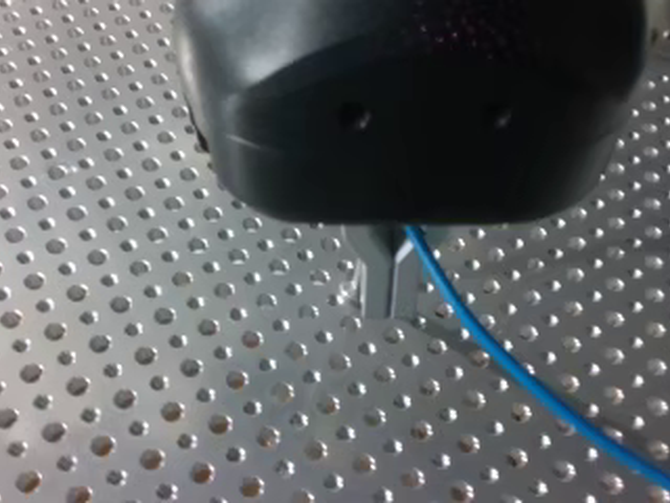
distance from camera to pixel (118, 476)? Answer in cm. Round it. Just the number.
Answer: 24
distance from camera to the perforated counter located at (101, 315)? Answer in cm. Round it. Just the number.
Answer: 28
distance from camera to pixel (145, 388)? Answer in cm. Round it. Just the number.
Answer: 26
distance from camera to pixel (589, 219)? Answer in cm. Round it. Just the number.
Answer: 33
